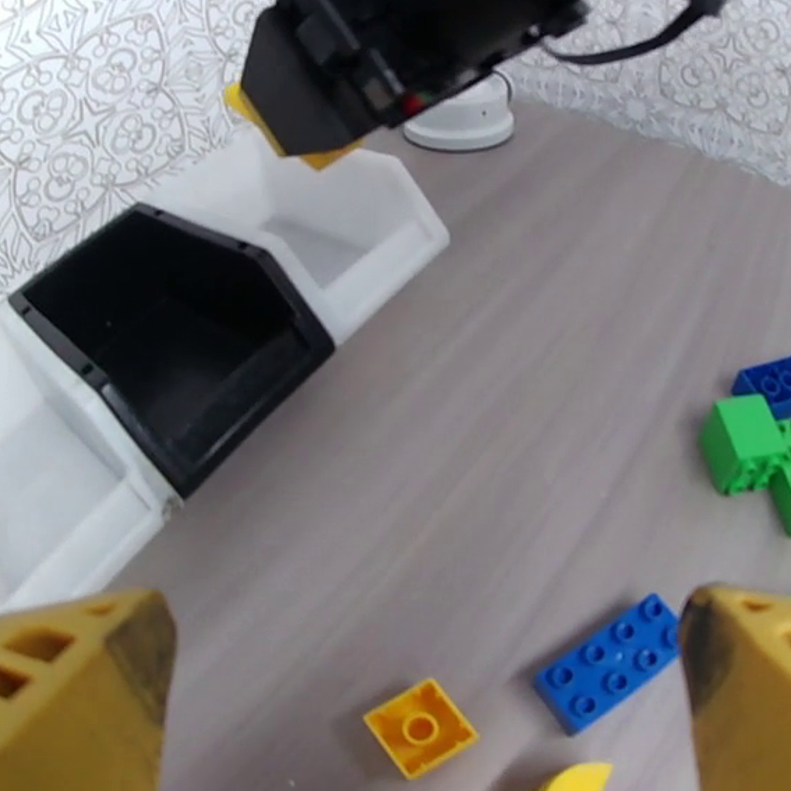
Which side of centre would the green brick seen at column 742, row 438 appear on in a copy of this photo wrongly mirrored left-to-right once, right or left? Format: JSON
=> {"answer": "left"}
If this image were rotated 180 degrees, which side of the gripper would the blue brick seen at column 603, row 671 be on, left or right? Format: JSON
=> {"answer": "left"}
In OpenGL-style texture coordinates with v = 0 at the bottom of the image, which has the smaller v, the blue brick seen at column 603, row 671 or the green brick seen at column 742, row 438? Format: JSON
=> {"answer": "the blue brick"}
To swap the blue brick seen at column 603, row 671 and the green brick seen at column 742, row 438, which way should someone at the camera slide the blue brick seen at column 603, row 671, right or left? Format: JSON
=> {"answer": "right"}
